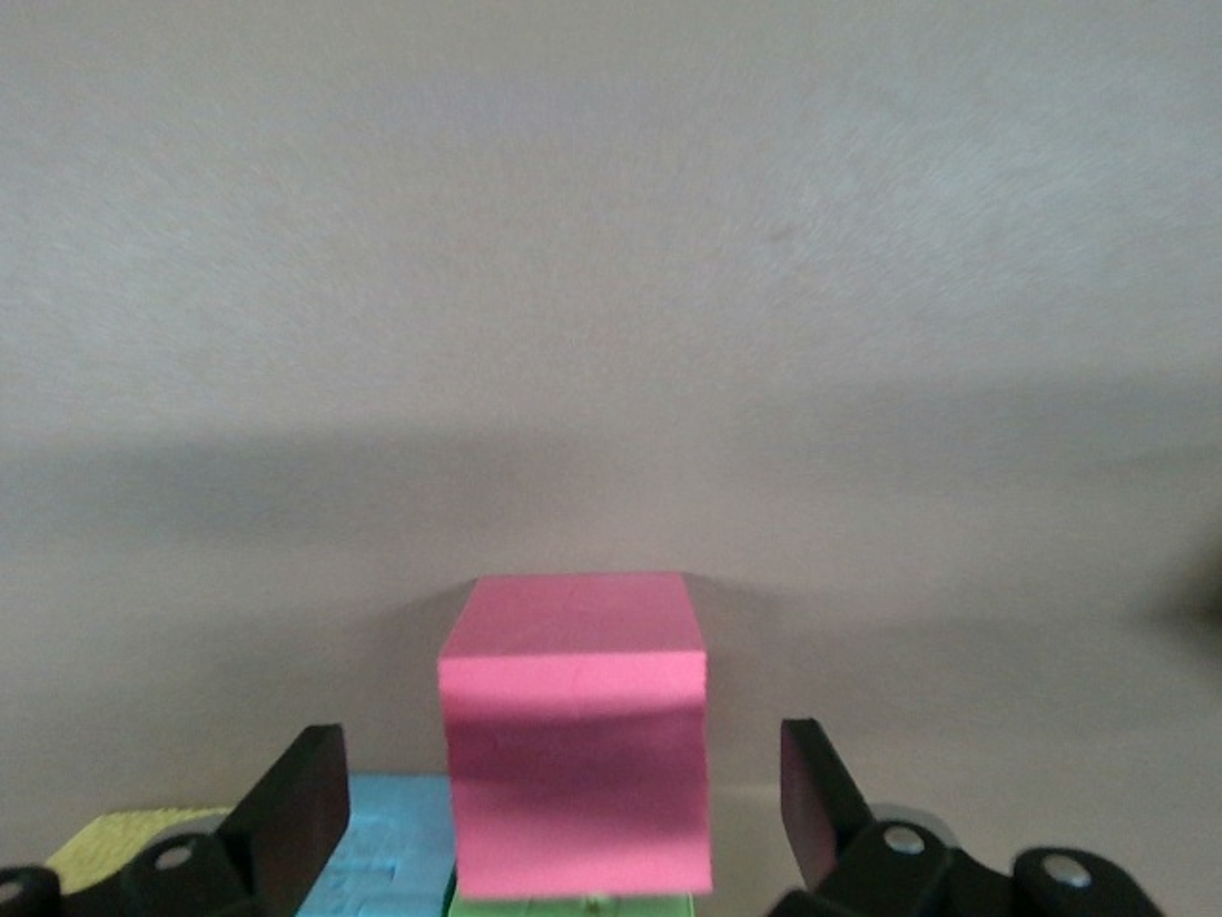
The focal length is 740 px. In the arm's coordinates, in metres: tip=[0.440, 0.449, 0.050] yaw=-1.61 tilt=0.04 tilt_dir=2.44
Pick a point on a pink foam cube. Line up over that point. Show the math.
Pink foam cube: pixel (575, 728)
Where the gripper would land: (567, 729)
Offset right in the picture ≈ 0.002 m
Offset up in the picture ≈ 0.000 m
Picture right, in the arm's axes = (cos(yaw), sin(yaw)) = (cos(-1.61), sin(-1.61)) = (-0.039, -0.999)
Picture up, in the arm's axes = (-sin(yaw), cos(yaw)) = (0.999, -0.039)
Move = offset right * picture right + offset up * picture up = 0.002 * (-0.039, -0.999) + 0.000 * (0.999, -0.039) = (0.000, -0.002) m
Goal = tip + move = (0.440, 0.449) + (0.000, -0.002) = (0.440, 0.447) m
Distance to move = sqrt(0.000^2 + (-0.002)^2) = 0.002 m
Already lined up (within 0.02 m)? 0.002 < 0.02, so yes
